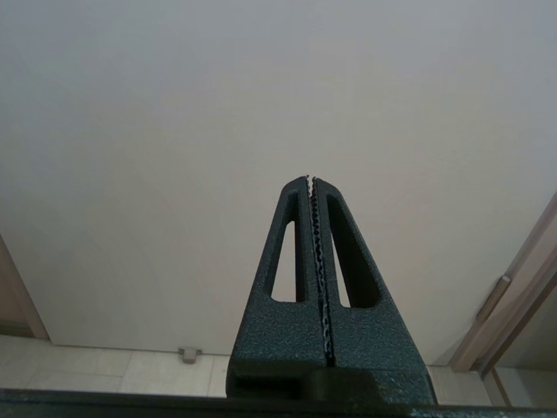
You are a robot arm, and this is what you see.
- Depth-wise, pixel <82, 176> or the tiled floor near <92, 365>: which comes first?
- Pixel <82, 176>.
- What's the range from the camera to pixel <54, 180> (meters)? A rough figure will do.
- 0.59 m.
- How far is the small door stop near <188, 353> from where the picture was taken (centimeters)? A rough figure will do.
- 84 cm.
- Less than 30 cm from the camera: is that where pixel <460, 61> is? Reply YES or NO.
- NO.
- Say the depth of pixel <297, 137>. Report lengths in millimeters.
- 527 mm.
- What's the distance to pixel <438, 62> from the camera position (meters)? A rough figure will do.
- 0.46 m.
